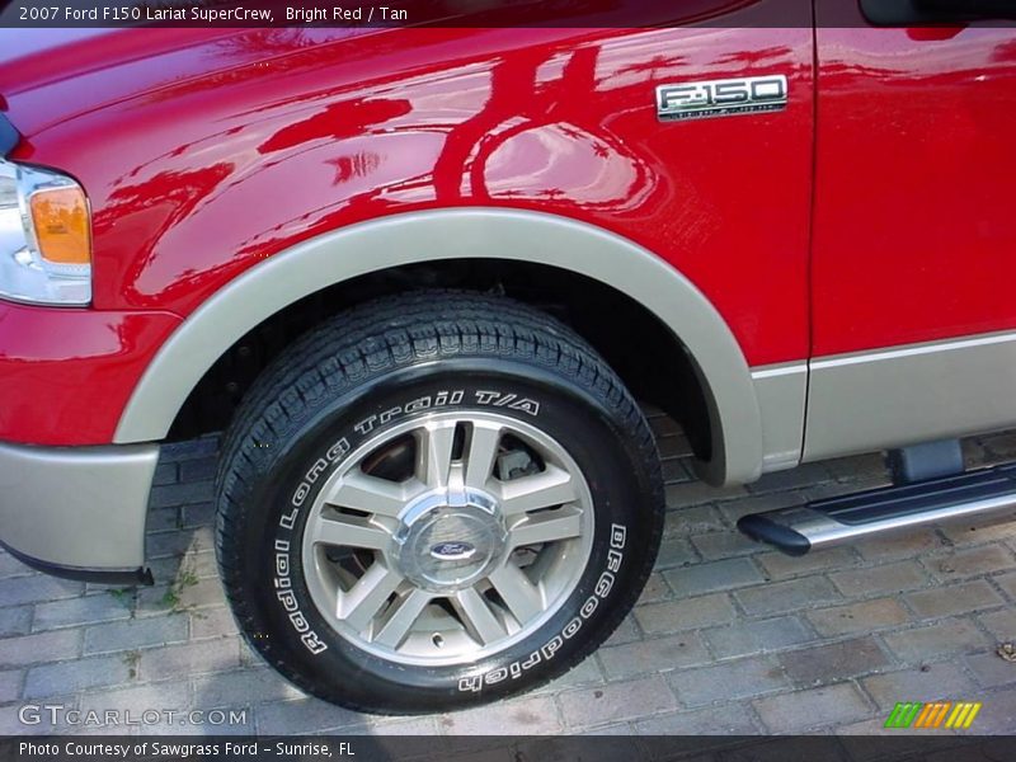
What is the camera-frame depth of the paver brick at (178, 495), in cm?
338.3
